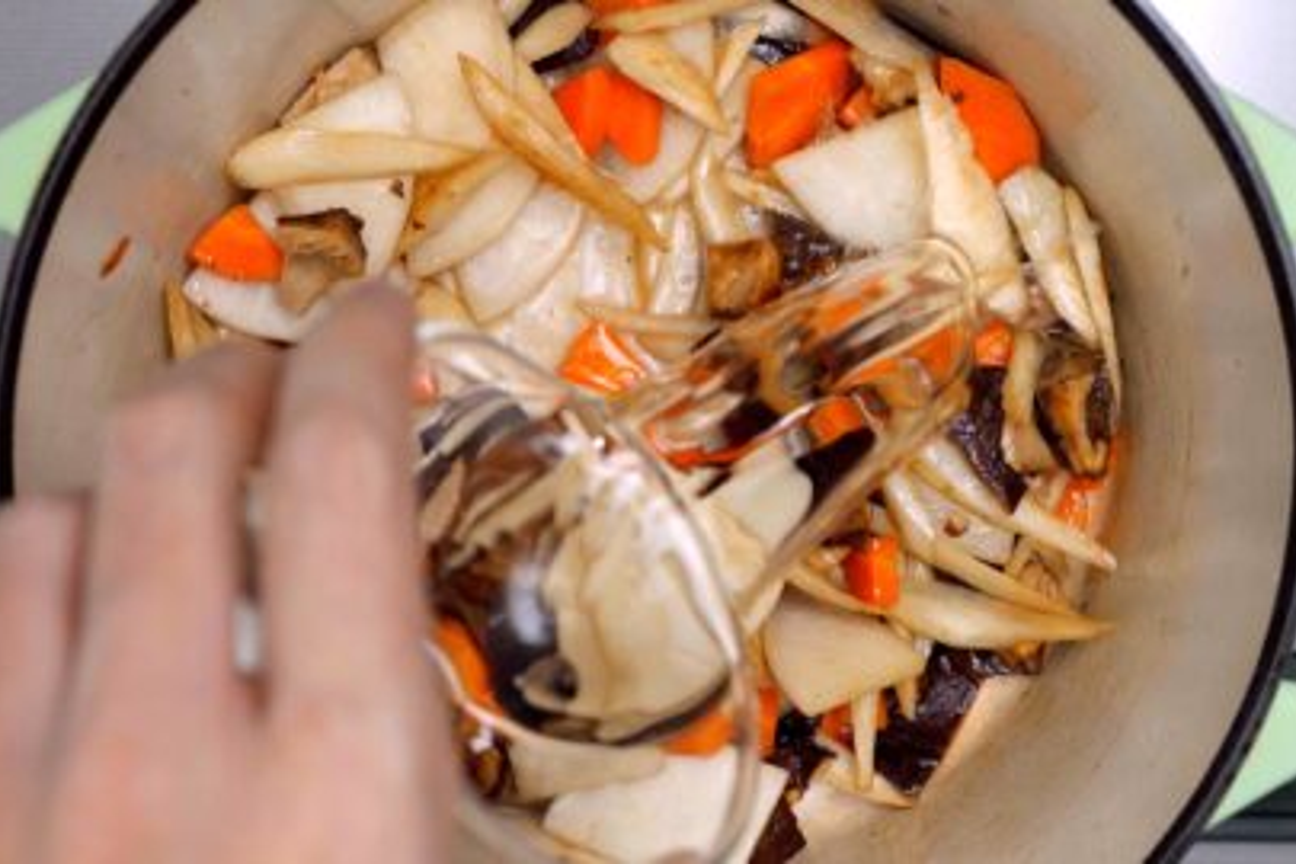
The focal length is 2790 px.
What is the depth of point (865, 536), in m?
0.49
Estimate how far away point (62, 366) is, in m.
0.46
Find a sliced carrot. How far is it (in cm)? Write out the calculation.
Position in the image: (990, 116)
Endpoints: (948, 59), (1025, 164)
Size in the image = sqrt((1025 - 948)^2 + (164 - 59)^2) = 130 px
Actual size ≈ 2.3 cm
Depth = focal length * actual size / size in the image = 2790 * 2.3 / 130 = 49.4 cm
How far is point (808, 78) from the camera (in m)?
0.50
